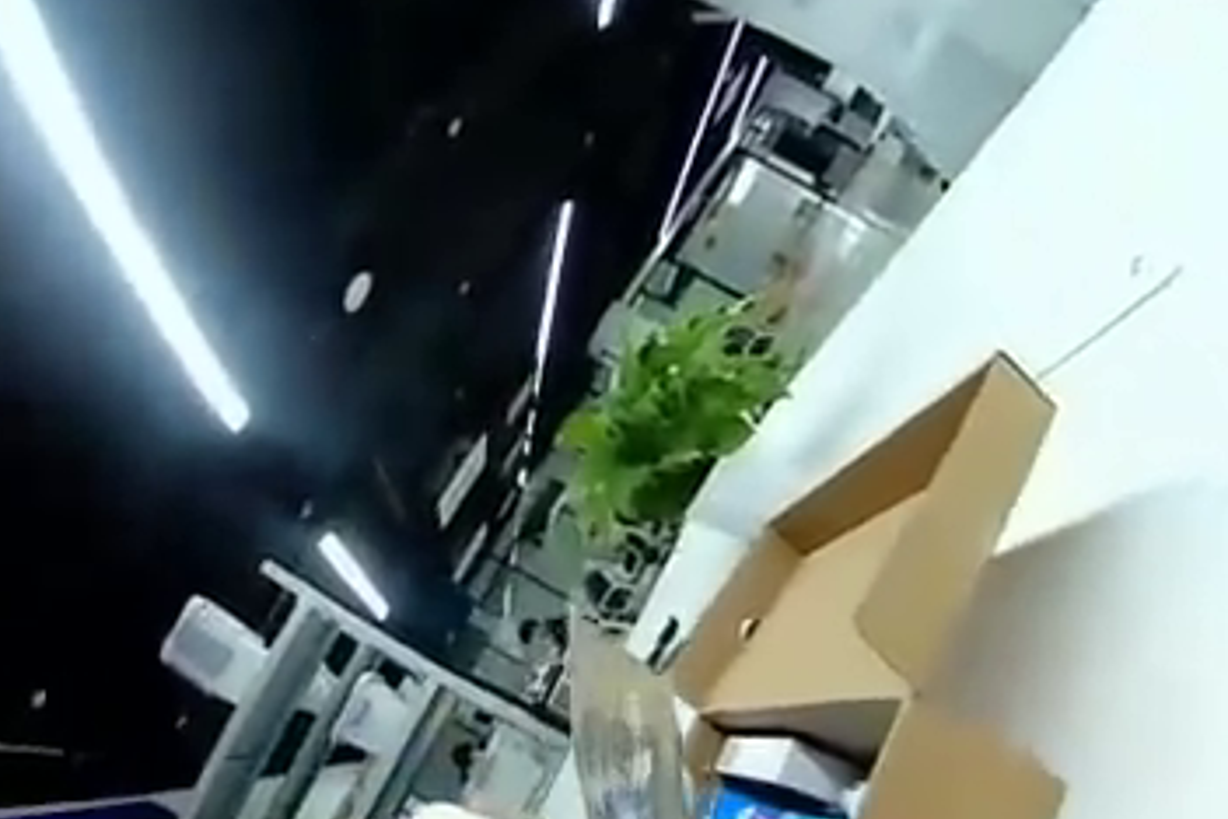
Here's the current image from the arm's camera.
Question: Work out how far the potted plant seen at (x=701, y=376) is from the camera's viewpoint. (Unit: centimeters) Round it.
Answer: Its depth is about 87 cm.

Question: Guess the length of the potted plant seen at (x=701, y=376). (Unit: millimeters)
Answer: Maybe 368 mm.

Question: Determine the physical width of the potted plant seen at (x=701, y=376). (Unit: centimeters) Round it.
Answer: Approximately 17 cm.

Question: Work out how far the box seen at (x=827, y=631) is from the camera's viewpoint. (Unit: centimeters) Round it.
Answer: 39 cm.

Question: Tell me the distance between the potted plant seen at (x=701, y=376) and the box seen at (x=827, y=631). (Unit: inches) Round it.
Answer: It comes to 21 in.

